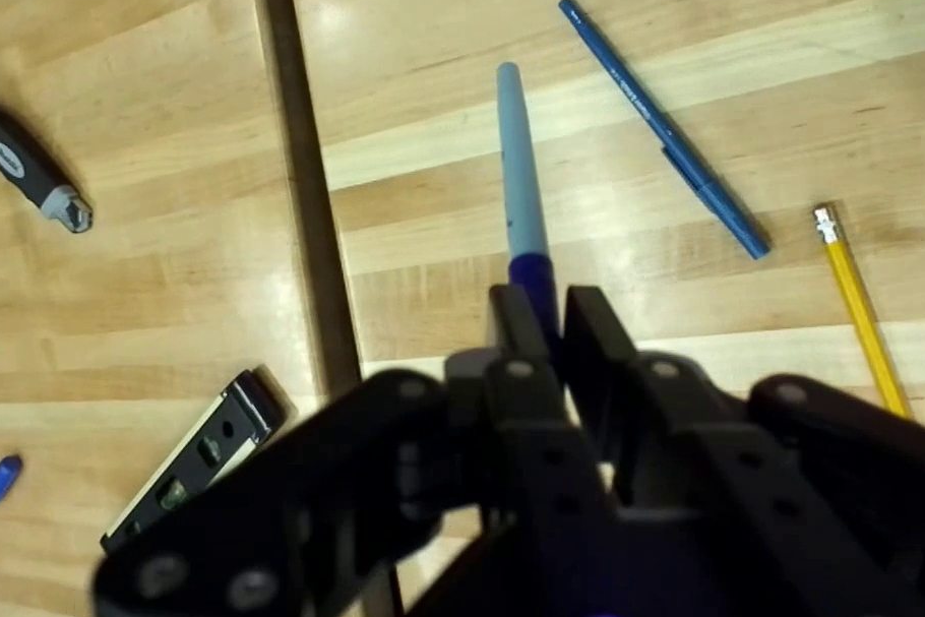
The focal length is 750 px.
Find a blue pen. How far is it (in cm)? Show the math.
Pixel: (707, 189)
Opposite edges: (559, 3), (763, 256)
Size in the image = sqrt((763 - 559)**2 + (256 - 3)**2) = 325 px
True size ~ 15.2 cm
Depth = focal length * true size / size in the image = 750 * 15.2 / 325 = 35.1 cm
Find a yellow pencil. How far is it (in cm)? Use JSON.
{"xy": [825, 218], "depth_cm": 31.2}
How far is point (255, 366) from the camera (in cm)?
50.2
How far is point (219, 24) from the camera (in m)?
0.47
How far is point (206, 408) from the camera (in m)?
0.53
